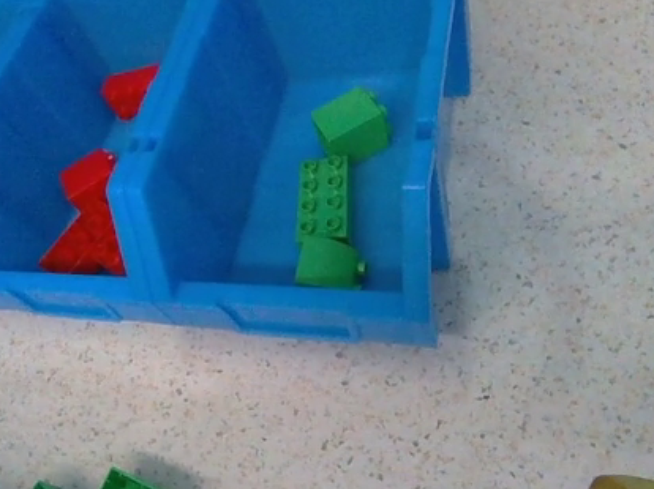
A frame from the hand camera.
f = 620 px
How far away from the viewer does the tray at [277, 314] sit, in cm? Leave out the unit. -> 33
How far away from the viewer does the spot at pixel [304, 155] sit, in cm? Leave out the unit. -> 44
How far away from the viewer does the spot at pixel [119, 294] sit, in cm? Leave out the unit. -> 34
How far away from the viewer does the spot at pixel [46, 403] sit, in cm? Leave out the unit. -> 38
How far away from the viewer does the spot at pixel [244, 243] sit, in cm? Leave out the unit. -> 41
How far away from the viewer does the spot at pixel [283, 65] sit, in cm? Leave out the unit. -> 47
If I'm looking through this camera, how far away is the spot at pixel [357, 65], in cm? Leave out the unit. -> 45
